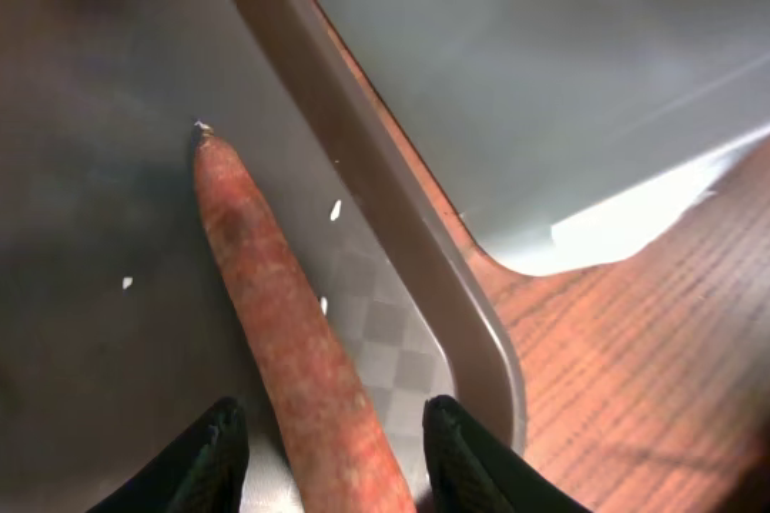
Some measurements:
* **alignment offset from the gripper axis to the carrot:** 0 inches right, 1 inch down
